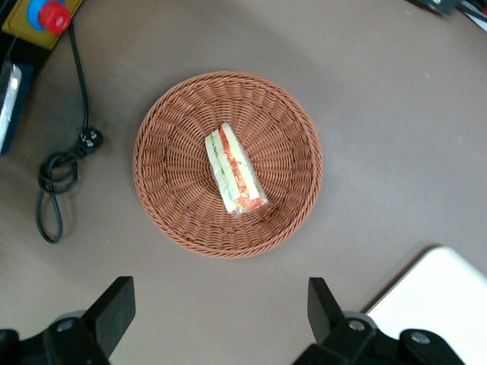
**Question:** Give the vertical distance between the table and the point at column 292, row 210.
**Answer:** ~4.1 cm.

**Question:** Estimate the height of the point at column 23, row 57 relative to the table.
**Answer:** ~5.6 cm.

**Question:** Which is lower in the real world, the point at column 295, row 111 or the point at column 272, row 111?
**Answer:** The point at column 272, row 111.

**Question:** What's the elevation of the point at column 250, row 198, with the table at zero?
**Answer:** ~13.0 cm.

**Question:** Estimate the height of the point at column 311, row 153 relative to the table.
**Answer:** ~5.6 cm.

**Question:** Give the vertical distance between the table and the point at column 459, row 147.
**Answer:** ~0.0 cm.

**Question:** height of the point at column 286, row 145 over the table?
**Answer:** ~1.6 cm.

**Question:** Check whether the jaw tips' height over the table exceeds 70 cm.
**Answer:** No.

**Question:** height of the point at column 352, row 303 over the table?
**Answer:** ~0.0 cm.

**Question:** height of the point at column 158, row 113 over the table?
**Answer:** ~5.2 cm.

